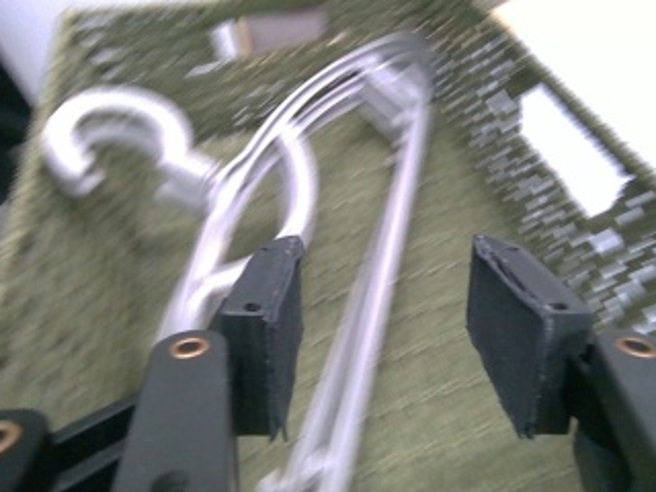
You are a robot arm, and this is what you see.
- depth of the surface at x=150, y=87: 33.7 centimeters.
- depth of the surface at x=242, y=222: 31.7 centimeters.
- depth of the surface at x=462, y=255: 28.6 centimeters.
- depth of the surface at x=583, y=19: 46.0 centimeters.
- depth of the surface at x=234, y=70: 34.3 centimeters.
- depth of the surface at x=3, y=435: 5.6 centimeters.
